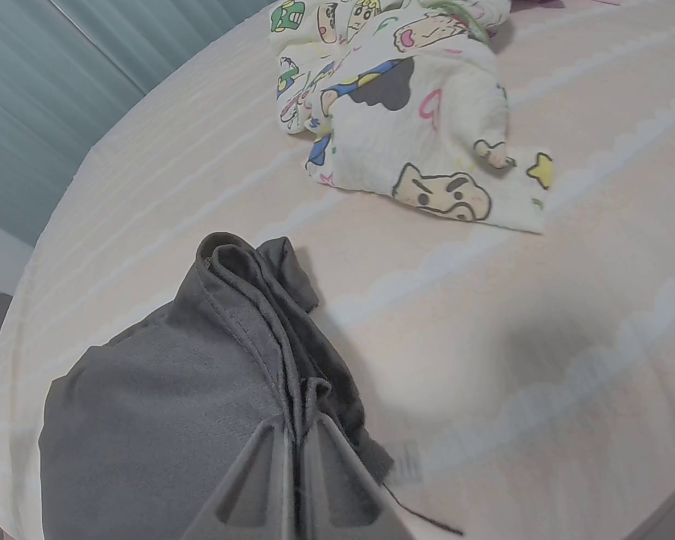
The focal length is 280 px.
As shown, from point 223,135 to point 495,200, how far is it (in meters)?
0.304

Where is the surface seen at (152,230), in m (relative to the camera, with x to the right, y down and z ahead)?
(-0.201, -0.044, 0.266)

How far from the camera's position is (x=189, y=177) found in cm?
28.6

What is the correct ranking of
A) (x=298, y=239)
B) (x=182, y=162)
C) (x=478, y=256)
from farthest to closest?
(x=182, y=162)
(x=298, y=239)
(x=478, y=256)

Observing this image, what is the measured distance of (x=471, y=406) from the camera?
0.103 m

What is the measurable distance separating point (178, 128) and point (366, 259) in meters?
0.443

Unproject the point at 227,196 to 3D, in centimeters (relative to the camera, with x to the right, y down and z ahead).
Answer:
(-9.6, -6.6, 23.5)

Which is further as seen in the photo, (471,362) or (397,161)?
(397,161)

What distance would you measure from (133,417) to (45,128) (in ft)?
6.399

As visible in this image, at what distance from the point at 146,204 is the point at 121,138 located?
0.619 meters

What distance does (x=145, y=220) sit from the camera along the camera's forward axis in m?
0.287

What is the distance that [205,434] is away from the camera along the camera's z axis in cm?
11.8

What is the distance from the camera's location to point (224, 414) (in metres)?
0.120

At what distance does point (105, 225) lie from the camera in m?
0.345

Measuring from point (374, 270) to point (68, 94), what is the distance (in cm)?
186.6

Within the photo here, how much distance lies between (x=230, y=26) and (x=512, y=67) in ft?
4.833

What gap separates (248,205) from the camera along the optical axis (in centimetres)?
21.6

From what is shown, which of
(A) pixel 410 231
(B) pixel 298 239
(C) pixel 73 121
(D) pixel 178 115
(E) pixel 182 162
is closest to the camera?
(A) pixel 410 231

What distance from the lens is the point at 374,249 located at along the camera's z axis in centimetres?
15.5

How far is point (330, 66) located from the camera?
0.205 metres

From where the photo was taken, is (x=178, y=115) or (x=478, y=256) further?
(x=178, y=115)

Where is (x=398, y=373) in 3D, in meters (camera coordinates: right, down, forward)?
(0.027, 0.045, 0.120)

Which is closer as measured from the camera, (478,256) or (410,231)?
(478,256)
